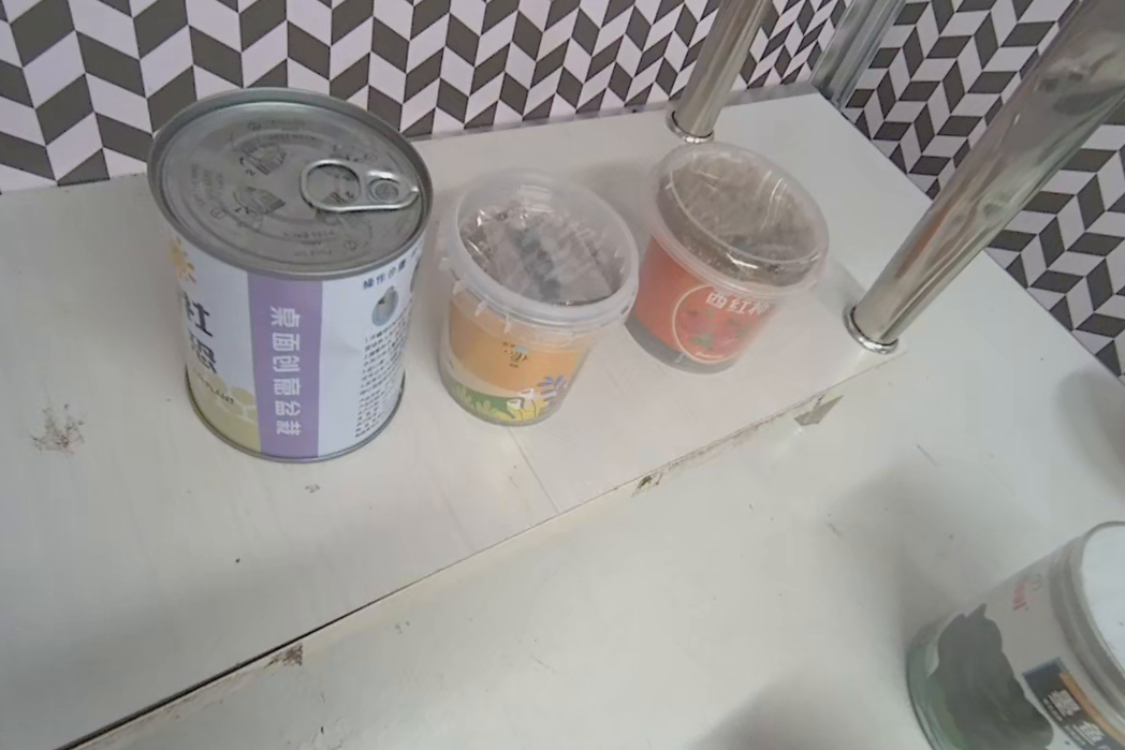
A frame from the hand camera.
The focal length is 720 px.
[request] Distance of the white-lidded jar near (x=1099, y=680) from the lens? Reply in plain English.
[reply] Roughly 25.8 centimetres.
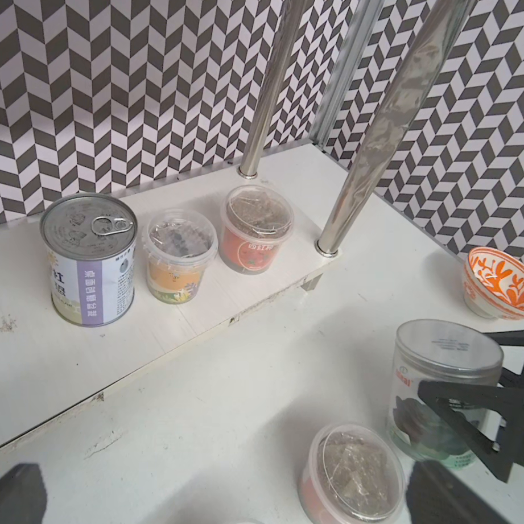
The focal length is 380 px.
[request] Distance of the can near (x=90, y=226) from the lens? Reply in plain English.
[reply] Roughly 30.7 centimetres.
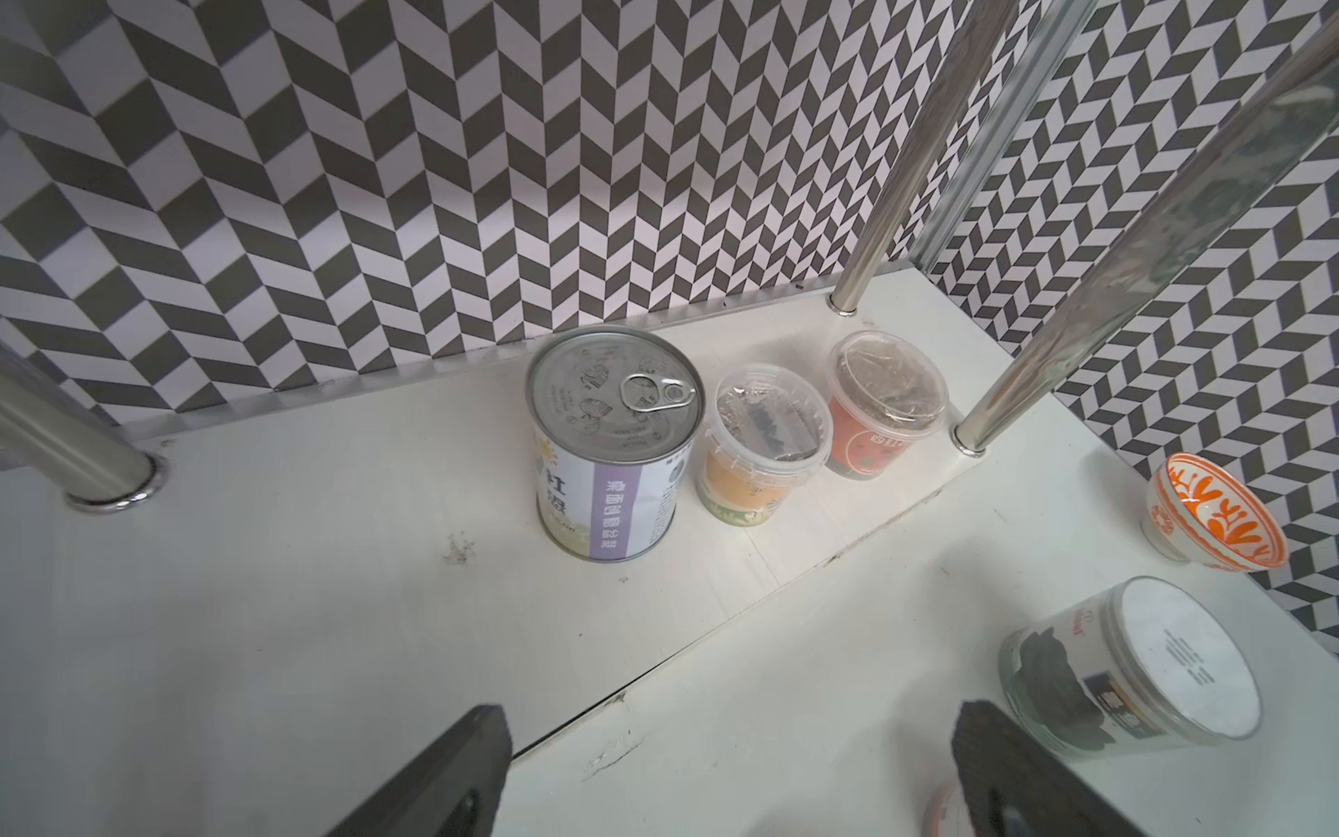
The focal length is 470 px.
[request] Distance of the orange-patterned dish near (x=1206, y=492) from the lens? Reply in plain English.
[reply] Roughly 46.3 centimetres.
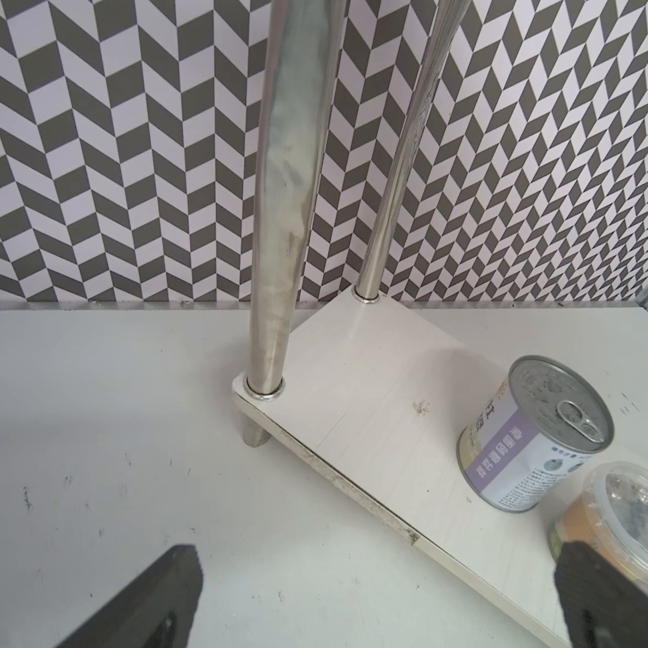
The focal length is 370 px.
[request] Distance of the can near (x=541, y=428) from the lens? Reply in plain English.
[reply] Roughly 23.9 centimetres.
